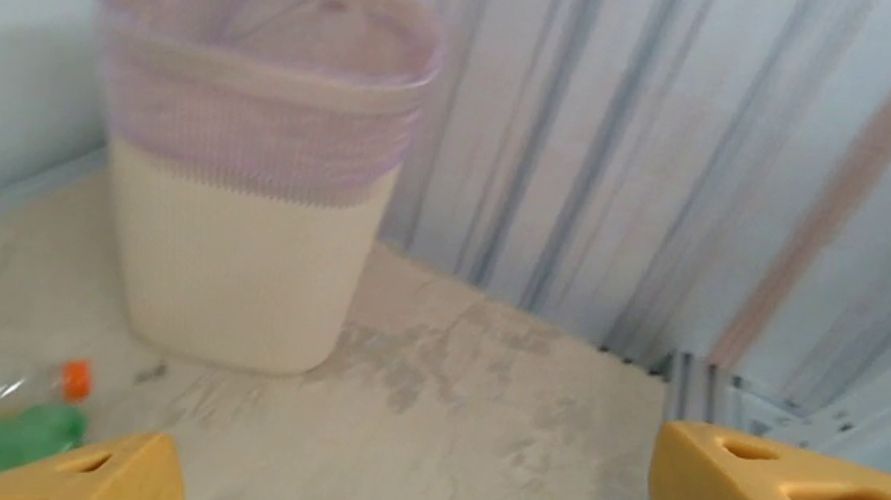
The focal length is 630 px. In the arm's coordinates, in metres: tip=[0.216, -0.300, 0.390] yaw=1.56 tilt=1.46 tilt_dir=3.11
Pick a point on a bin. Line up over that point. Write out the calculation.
Bin: pixel (242, 244)
Spot straight below the gripper: below the picture
Error right in the picture ≈ -0.079 m
Error up in the picture ≈ 0.328 m
Picture right, in the arm's axes = (cos(yaw), sin(yaw)) = (cos(1.56), sin(1.56)) = (0.011, 1.000)
Picture up, in the arm's axes = (-sin(yaw), cos(yaw)) = (-1.000, 0.011)
Move = error right * picture right + error up * picture up = -0.079 * (0.011, 1.000) + 0.328 * (-1.000, 0.011) = (-0.329, -0.075) m
New position = tip + move = (0.216, -0.300) + (-0.329, -0.075) = (-0.113, -0.375) m
Distance to move = sqrt((-0.329)^2 + (-0.075)^2) = 0.337 m
Lined up before moving (within 0.02 m)? 0.337 >= 0.02, so no
